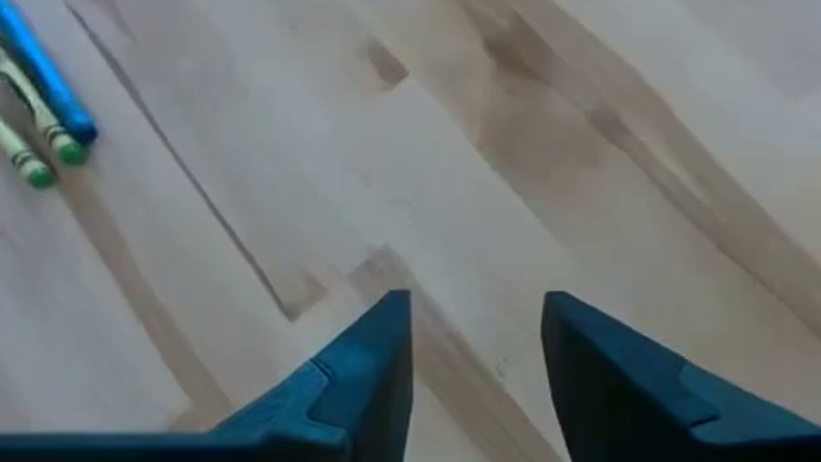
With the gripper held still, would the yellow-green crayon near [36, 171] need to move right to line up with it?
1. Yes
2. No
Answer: 1
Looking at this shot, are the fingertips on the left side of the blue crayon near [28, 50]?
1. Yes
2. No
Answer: 2
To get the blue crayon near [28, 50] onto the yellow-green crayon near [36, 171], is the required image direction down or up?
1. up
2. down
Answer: 2
